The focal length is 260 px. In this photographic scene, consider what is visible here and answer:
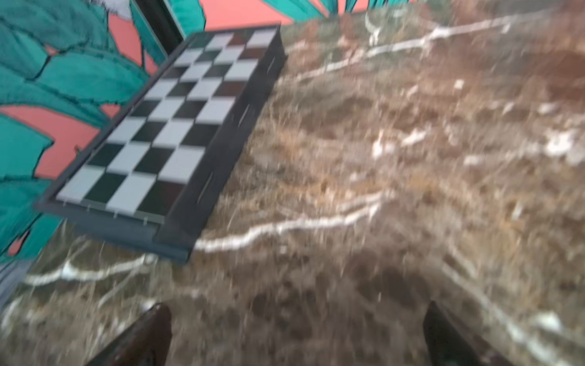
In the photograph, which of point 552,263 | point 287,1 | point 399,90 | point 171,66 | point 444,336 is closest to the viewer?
point 444,336

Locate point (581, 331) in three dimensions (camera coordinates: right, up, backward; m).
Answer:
(0.131, -0.063, -0.119)

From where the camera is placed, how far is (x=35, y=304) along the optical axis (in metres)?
0.20

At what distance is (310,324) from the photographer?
14.7cm

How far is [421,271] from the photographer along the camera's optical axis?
148 millimetres

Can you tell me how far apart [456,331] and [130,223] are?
0.585ft

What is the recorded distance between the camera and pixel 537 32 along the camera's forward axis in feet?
0.76

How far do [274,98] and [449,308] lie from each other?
0.22m

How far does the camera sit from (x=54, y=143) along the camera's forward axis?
0.895ft

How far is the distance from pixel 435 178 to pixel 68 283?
279 millimetres

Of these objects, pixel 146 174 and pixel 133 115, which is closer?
pixel 146 174

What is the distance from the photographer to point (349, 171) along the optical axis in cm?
19.7

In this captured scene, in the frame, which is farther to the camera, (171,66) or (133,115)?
(171,66)

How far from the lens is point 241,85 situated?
0.23 meters

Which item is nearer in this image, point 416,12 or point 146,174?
point 146,174

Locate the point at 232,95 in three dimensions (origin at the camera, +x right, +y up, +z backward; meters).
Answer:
(-0.052, 0.073, -0.225)

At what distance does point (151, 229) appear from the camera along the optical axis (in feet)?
0.53

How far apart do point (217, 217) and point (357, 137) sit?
12.8 cm

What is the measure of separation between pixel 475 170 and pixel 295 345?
154 millimetres

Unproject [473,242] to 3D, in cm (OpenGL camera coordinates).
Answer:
(10.4, -3.2, -14.9)

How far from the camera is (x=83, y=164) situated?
0.710ft

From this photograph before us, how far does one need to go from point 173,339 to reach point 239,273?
0.05 metres

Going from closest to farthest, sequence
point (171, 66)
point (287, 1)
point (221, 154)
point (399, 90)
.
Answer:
1. point (221, 154)
2. point (399, 90)
3. point (171, 66)
4. point (287, 1)
